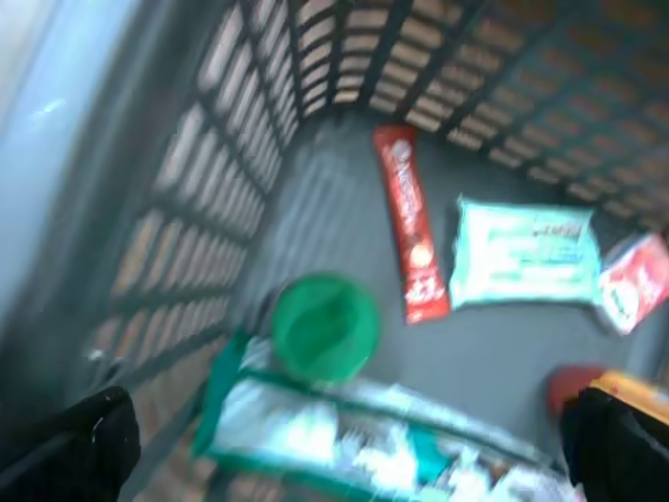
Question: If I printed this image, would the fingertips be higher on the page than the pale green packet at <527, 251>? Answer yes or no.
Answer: No.

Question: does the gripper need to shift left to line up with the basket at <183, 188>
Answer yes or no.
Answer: Yes.

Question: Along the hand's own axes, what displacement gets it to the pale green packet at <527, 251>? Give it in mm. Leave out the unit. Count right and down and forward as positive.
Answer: 135, 84, 250

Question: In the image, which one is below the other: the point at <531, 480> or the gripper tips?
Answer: The point at <531, 480>.

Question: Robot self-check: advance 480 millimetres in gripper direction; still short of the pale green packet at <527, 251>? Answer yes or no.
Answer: No.

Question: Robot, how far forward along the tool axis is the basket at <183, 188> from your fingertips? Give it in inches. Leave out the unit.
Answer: 3.5

